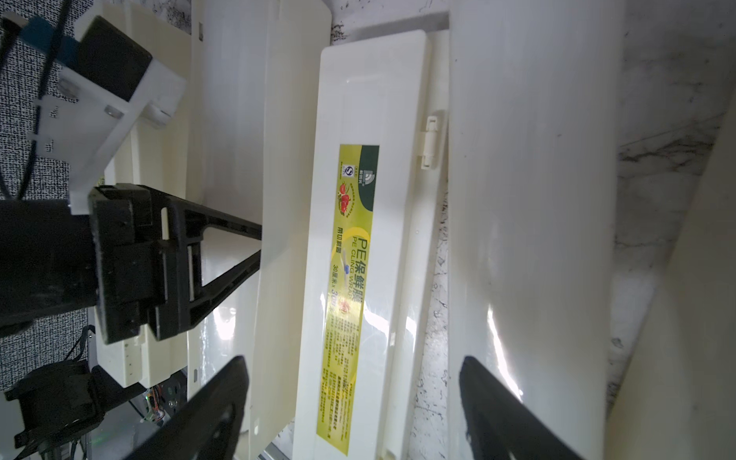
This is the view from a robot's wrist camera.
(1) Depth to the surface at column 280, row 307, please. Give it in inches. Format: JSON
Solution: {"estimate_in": 7.3}
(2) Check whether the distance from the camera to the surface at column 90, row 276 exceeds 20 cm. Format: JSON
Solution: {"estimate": false}
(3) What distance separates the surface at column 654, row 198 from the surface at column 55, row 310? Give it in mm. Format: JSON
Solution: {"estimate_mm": 291}
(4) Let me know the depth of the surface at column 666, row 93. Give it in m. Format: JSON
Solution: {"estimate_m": 0.128}
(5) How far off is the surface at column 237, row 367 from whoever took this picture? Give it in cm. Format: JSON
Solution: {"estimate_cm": 8.6}
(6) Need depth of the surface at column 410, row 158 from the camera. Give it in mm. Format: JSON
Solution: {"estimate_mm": 154}
